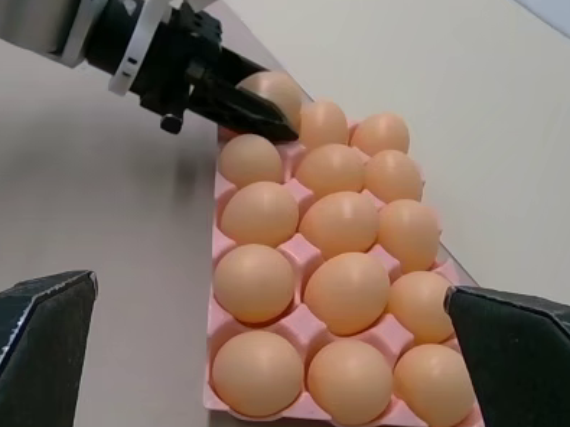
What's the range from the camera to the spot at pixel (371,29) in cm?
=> 62.4 centimetres
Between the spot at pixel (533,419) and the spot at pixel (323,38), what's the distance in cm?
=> 54.4 centimetres
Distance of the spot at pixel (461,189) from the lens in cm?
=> 45.3 centimetres
